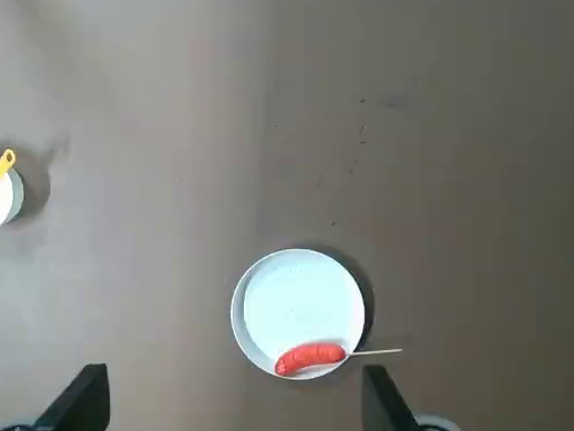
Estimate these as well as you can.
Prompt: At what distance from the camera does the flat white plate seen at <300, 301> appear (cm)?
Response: 60.5 cm.

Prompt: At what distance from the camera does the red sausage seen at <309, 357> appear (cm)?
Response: 58.7 cm.

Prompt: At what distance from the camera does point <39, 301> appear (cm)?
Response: 61.5 cm.

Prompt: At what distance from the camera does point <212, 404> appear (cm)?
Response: 61.9 cm.

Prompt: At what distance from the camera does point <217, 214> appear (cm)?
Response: 60.5 cm.

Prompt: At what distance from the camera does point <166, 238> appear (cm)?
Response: 60.8 cm.

